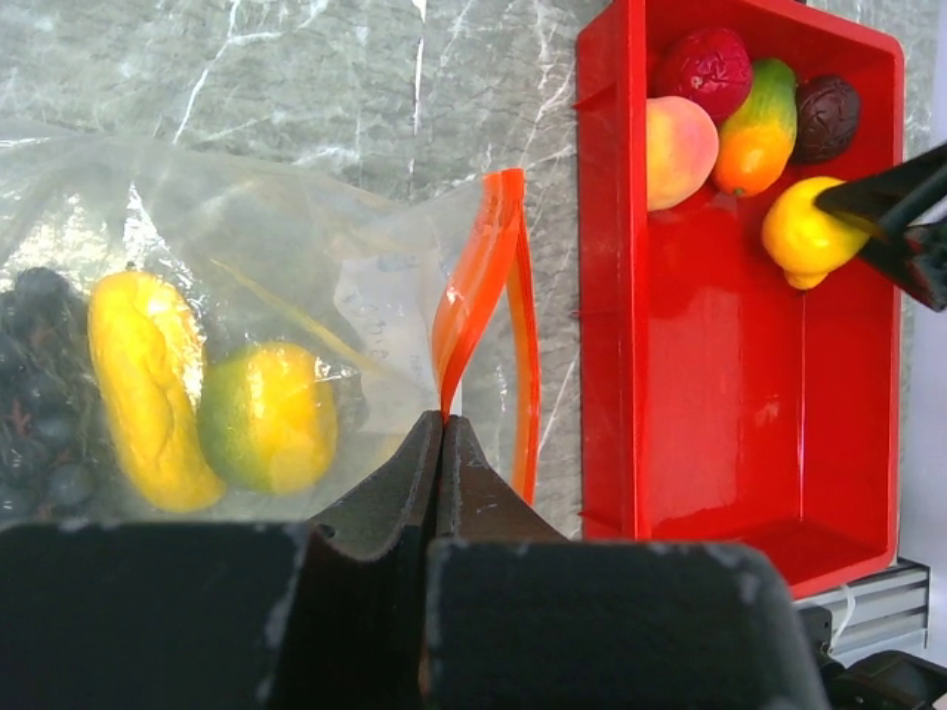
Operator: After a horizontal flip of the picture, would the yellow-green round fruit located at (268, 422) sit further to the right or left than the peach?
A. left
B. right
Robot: B.
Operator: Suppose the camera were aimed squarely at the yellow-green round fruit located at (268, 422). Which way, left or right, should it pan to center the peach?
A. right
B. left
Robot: A.
